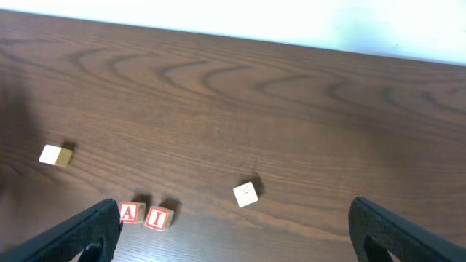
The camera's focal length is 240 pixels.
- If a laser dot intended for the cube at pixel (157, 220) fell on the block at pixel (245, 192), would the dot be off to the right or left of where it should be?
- Right
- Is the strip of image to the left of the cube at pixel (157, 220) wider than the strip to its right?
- No
